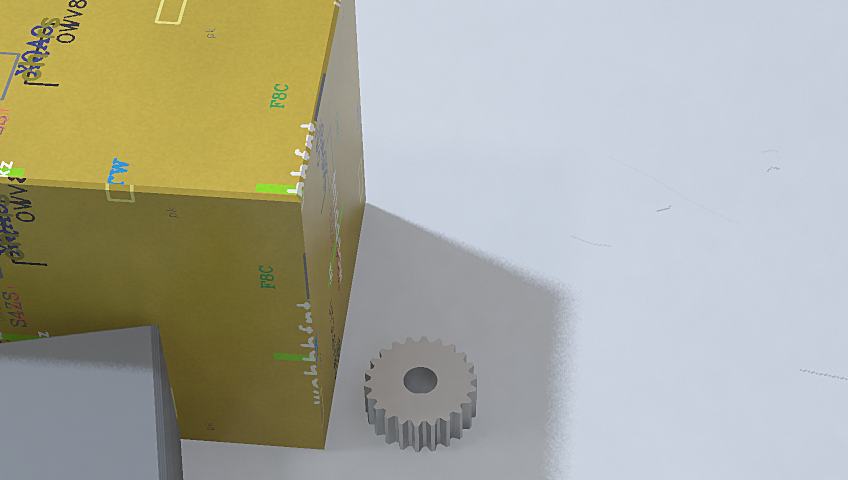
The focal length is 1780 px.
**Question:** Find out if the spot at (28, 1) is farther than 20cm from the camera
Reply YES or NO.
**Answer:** YES

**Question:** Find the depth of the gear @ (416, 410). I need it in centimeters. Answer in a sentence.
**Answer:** The depth is 35.3cm.

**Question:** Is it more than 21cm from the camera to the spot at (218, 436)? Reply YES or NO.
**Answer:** YES

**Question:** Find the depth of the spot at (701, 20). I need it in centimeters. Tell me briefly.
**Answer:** About 44.3cm.

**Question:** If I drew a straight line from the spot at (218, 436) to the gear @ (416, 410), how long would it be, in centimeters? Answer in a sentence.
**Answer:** It's about 4.0cm.

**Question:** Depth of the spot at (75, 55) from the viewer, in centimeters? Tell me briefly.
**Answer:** 32.7cm from the camera.

